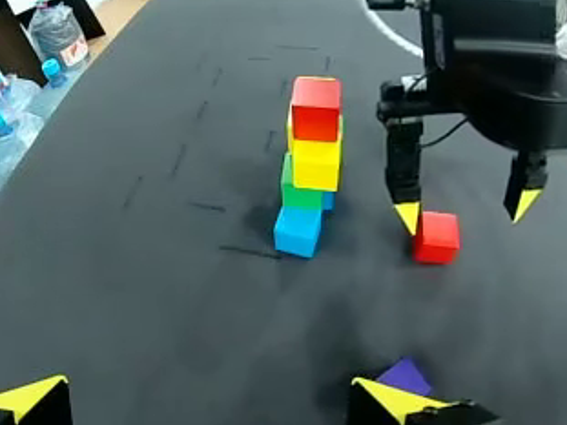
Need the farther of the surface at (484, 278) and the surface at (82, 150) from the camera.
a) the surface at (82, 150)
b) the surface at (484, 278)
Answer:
a
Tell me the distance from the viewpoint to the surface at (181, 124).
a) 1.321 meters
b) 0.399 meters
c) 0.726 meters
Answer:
b
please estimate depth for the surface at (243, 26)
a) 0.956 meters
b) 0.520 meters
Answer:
b
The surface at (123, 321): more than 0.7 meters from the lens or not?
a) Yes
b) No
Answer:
b
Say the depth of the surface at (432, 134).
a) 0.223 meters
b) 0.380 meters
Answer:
b
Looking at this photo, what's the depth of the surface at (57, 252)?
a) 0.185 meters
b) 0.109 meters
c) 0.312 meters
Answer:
c
